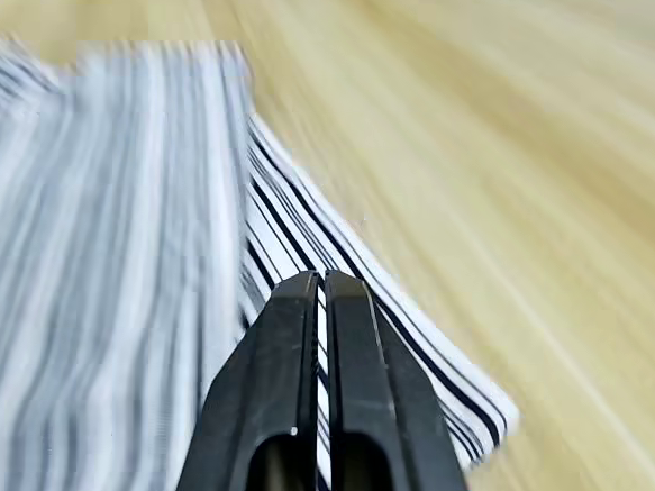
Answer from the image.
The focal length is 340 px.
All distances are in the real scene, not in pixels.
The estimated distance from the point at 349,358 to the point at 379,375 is 6 mm.
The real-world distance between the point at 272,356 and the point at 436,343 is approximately 96 mm.
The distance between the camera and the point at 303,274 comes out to 84 mm.
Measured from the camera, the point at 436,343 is 139 mm away.
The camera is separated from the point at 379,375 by 59 mm.
